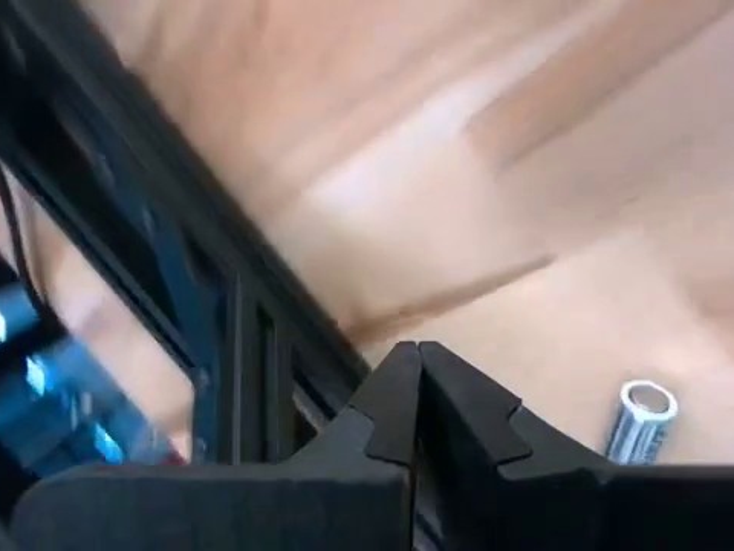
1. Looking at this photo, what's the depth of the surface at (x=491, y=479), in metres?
0.060 metres
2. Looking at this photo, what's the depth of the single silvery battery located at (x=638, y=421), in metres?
0.133 metres
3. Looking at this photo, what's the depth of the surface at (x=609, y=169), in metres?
0.110 metres
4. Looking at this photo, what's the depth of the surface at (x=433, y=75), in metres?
0.119 metres
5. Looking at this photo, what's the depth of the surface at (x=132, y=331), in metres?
0.264 metres
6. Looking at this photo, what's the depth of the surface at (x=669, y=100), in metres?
0.098 metres
